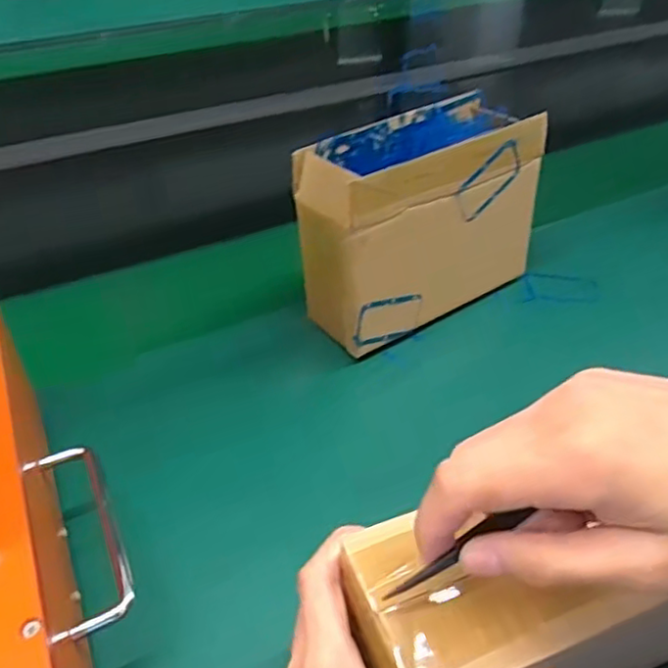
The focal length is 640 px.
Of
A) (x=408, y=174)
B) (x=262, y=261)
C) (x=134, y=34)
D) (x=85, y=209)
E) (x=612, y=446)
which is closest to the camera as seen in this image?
(x=612, y=446)

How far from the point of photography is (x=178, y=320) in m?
0.526

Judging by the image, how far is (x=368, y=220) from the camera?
440 millimetres

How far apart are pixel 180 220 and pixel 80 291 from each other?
0.456 meters

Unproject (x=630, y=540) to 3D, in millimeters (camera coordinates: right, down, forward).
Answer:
(90, 62, 194)

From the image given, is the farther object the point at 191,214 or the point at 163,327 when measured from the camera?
the point at 191,214

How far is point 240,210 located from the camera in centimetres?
95.7

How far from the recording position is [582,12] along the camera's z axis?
193.1cm

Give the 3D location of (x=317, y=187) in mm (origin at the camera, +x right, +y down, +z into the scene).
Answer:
(-11, -103, 449)

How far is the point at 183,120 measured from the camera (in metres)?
0.941

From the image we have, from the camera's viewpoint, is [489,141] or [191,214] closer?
[489,141]

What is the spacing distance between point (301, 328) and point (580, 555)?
35.1 centimetres

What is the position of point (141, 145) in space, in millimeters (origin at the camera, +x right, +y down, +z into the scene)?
(-279, -273, 927)

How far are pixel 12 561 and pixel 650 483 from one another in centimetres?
24.3

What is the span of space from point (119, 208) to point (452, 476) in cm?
85.6

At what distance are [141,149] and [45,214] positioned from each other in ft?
0.553

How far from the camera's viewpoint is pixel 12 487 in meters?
0.294

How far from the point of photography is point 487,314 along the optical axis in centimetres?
56.7

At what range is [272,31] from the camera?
4.123ft

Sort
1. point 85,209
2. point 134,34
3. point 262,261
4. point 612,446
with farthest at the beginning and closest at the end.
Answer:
point 134,34, point 85,209, point 262,261, point 612,446

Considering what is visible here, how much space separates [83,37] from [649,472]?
48.60 inches

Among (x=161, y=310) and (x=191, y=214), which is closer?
(x=161, y=310)

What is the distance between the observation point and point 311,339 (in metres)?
0.524
